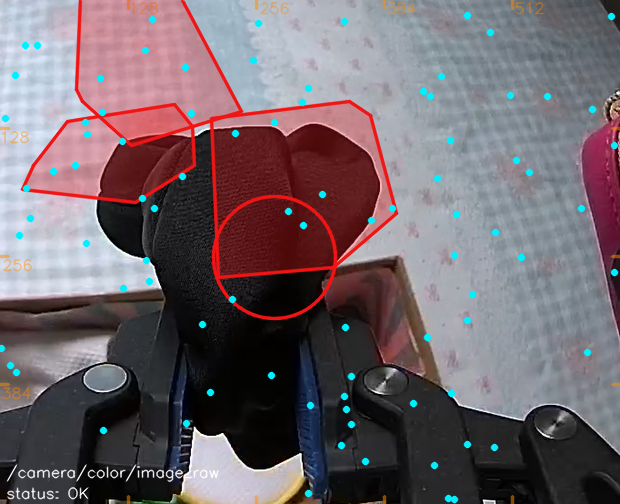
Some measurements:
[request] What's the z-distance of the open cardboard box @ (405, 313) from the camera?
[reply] approximately 38.3 cm
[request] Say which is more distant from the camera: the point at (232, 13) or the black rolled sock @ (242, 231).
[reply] the point at (232, 13)
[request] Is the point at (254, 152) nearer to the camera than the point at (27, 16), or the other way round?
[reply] the point at (254, 152)
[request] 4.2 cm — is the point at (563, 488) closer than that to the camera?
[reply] no
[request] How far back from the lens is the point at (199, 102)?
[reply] approximately 51.0 cm
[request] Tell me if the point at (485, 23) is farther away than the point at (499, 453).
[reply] yes
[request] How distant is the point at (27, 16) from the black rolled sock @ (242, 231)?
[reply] approximately 56.3 cm
